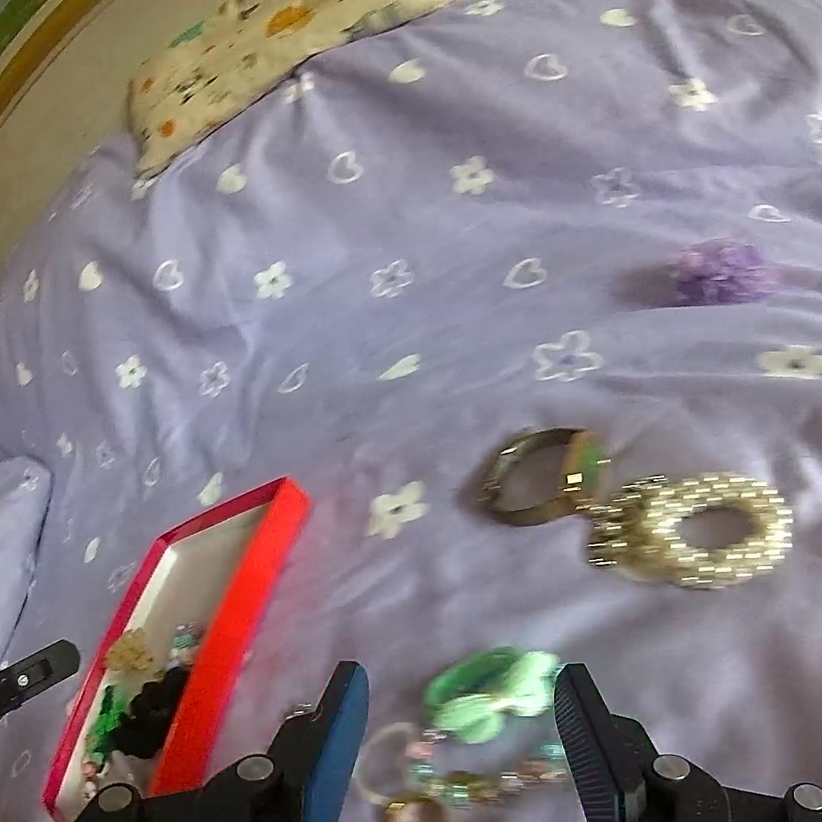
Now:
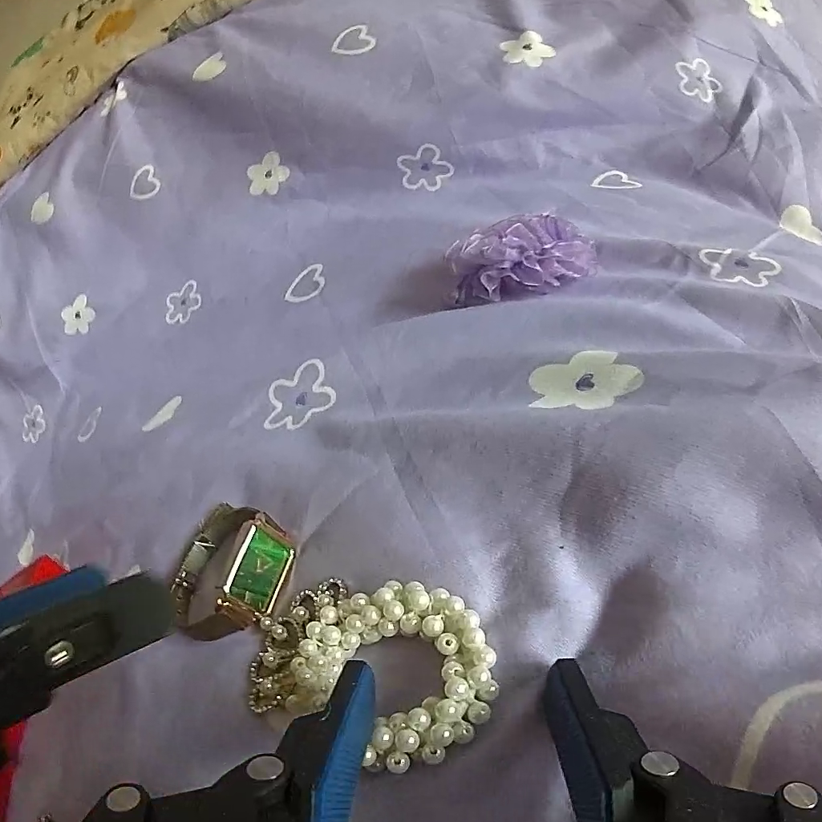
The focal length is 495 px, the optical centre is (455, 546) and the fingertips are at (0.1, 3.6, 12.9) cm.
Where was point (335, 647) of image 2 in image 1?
[676, 512]
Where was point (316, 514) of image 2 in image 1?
[623, 435]
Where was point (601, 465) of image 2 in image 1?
out of view
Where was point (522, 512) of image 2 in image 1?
[781, 435]
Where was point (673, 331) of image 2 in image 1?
out of view
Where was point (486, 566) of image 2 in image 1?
[766, 466]
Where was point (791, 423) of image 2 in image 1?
out of view
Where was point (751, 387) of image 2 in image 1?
out of view
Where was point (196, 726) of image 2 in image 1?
[533, 587]
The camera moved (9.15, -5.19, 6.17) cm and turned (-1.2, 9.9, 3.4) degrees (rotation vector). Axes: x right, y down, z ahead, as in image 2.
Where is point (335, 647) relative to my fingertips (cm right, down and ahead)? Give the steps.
Same point in image 1: (676, 512)
Lens distortion: too large to triangulate
Depth by eye ≈ 14.2 cm
Right of the camera ≈ -3.6 cm
Down from the camera ≈ 3.0 cm
Offset = (right, down, depth) - fingertips = (-3.6, 3.0, 14.2) - (0.1, 3.6, 12.9) = (-3.7, -0.6, 1.3) cm
Between the fingers? maybe
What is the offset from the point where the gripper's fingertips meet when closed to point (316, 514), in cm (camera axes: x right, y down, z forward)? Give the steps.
Same point in image 1: (623, 435)
Lens distortion: too large to triangulate
Depth by eye ≈ 18.0 cm
Right of the camera = (x - centre x) * depth / focal length = (316 - 455) * 18.0 / 495 = -5.1 cm
Down from the camera = (y - centre y) * depth / focal length = (514 - 546) * 18.0 / 495 = -1.2 cm
Offset = (right, down, depth) - fingertips = (-5.1, -1.2, 18.0) - (0.1, 3.6, 12.9) = (-5.2, -4.8, 5.1) cm
Between the fingers? no
